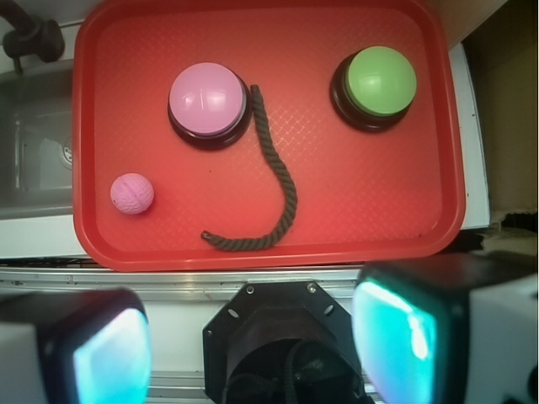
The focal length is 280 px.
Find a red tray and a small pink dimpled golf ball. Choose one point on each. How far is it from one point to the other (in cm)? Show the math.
Red tray: pixel (379, 193), depth ≈ 30.1 cm
Small pink dimpled golf ball: pixel (131, 193), depth ≈ 26.9 cm
Offset across the image ≈ 25.6 cm
Depth offset = 30.1 - 26.9 = 3.2 cm
Straight-line distance = √(offset across the image² + depth offset²) = √(25.6² + 3.2²) = 25.8 cm
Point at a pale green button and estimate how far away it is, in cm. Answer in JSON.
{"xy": [379, 84], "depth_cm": 27.6}
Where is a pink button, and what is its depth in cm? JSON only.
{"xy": [209, 101], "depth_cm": 27.1}
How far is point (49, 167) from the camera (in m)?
0.31
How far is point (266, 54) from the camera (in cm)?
30.5
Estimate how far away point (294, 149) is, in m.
0.30
